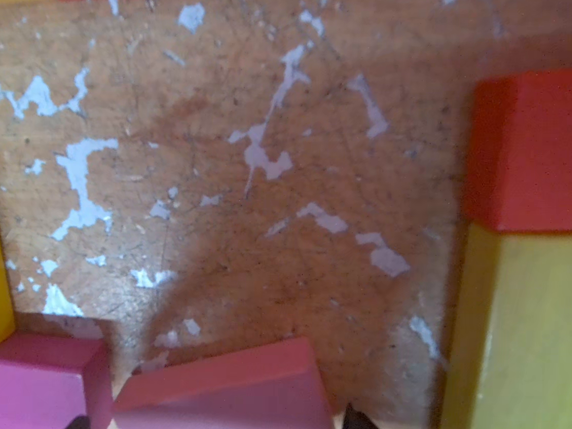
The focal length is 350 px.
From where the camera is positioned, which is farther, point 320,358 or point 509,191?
point 320,358

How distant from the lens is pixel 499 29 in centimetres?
8.6

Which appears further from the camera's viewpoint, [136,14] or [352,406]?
[352,406]

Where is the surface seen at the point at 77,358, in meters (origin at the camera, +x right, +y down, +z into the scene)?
(-0.063, 0.041, 0.092)

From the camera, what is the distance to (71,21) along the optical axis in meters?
0.08

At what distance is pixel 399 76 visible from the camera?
0.286 ft

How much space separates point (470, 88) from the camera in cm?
8.8

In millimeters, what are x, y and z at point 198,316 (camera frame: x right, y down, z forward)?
(-27, 29, 100)

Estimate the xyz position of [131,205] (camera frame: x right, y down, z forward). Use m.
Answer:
(-0.045, -0.002, 0.093)

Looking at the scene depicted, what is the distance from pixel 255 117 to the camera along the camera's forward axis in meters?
0.09

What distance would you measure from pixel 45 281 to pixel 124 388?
0.04m

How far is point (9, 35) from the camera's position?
8.3 centimetres

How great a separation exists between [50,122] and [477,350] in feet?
0.40

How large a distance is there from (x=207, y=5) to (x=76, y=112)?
0.142ft

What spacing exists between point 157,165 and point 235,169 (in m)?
0.02

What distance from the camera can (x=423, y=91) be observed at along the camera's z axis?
0.09 meters

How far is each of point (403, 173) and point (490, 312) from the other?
3.4cm

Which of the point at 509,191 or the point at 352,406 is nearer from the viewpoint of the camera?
the point at 509,191

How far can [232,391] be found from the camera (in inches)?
3.51

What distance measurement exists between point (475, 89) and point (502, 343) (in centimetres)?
5.3

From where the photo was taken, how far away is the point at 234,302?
0.10 m
